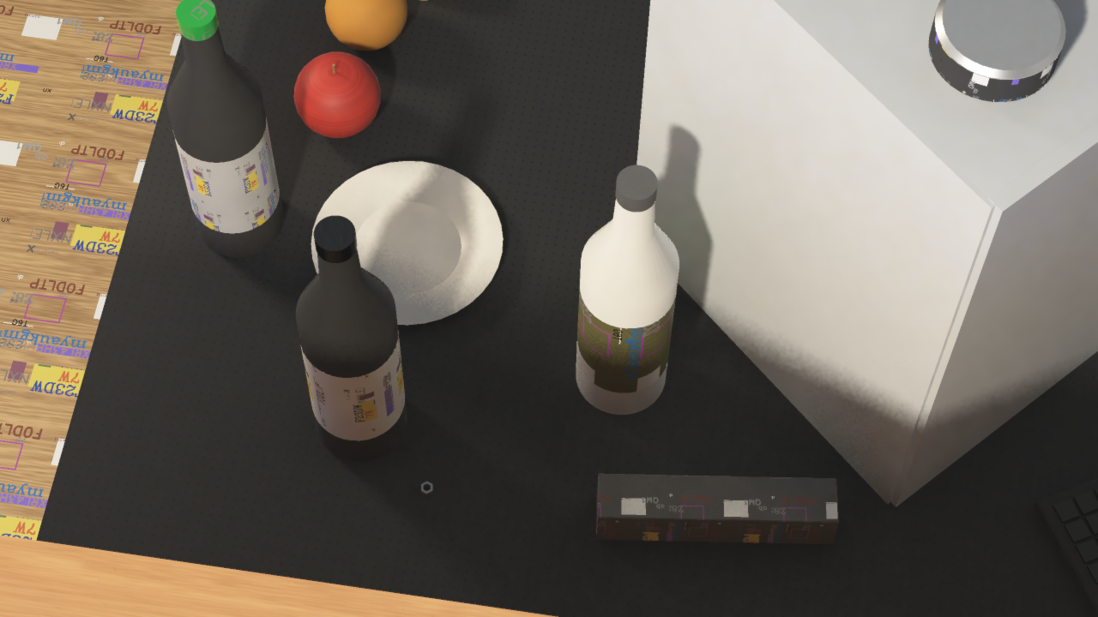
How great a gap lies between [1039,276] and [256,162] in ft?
2.102

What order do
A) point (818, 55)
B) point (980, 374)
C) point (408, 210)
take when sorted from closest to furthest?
point (818, 55) < point (980, 374) < point (408, 210)

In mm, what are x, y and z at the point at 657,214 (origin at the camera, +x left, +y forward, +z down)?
(-91, 1854, -79)

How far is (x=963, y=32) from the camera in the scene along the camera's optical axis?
4.682 ft

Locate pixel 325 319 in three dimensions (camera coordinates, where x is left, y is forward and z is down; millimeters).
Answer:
(166, 1636, 8)

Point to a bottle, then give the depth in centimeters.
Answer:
(223,140), 175.4 centimeters

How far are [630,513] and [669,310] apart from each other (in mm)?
166

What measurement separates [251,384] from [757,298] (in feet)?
1.408

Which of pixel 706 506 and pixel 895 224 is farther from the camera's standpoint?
pixel 706 506

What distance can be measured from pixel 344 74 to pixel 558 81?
0.205 metres

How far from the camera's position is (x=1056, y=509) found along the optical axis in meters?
1.783

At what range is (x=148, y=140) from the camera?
2.769 meters

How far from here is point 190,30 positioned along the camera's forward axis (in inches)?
65.48

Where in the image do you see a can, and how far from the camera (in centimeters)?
(997, 46), 142.2 centimeters

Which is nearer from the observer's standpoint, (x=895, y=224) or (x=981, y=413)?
(x=895, y=224)

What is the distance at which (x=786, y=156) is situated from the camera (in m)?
1.598

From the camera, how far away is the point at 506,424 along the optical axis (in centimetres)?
183.4

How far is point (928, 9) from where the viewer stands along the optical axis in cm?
147.9

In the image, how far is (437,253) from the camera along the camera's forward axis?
191.0 centimetres
